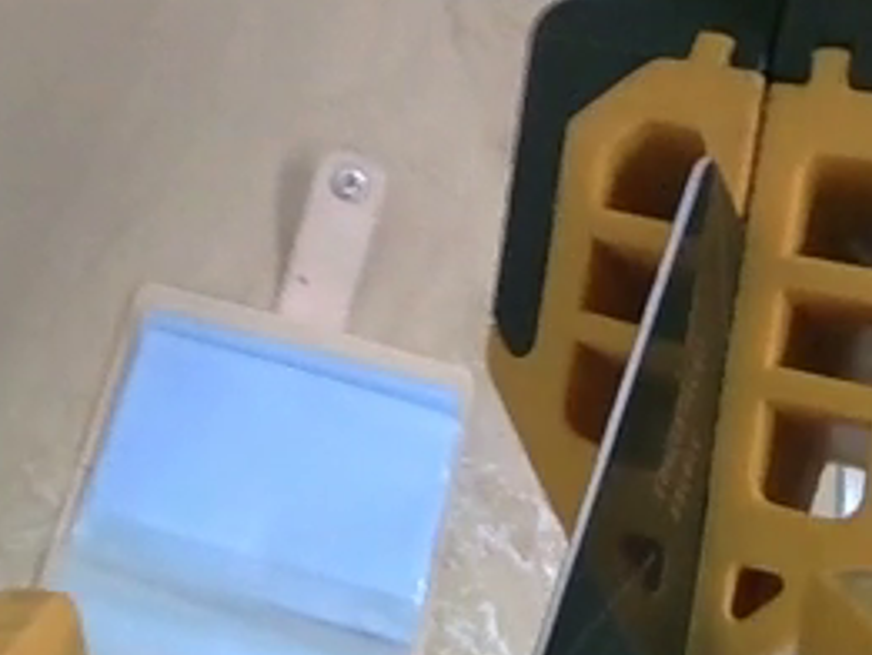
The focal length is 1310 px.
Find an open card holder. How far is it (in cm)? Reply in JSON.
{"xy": [265, 536], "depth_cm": 35.6}
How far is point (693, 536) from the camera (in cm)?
12.7
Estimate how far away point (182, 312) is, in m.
0.389
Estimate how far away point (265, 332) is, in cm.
39.1
